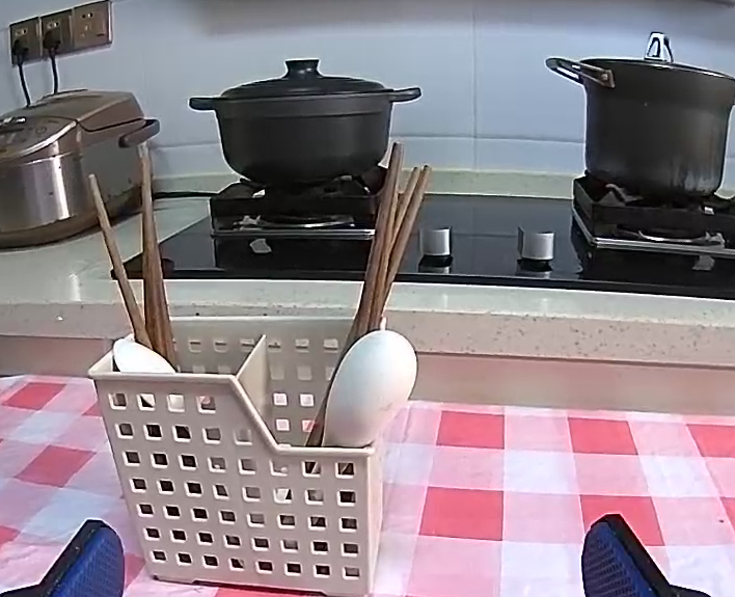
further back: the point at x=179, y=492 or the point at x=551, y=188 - the point at x=551, y=188
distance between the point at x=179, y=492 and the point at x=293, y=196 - 0.51 metres
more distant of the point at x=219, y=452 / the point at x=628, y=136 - the point at x=628, y=136
